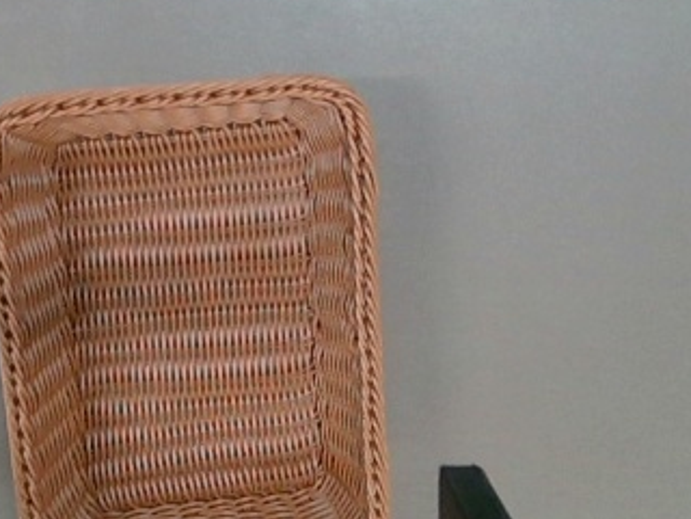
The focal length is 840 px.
**Question:** how far do the fingers have to go forward to get to the basket at (184, 262)
**Answer:** Approximately 41.2 cm.

**Question:** State whether the basket at (184, 262) appears left or right of the gripper.
**Answer:** Confirmed: left.

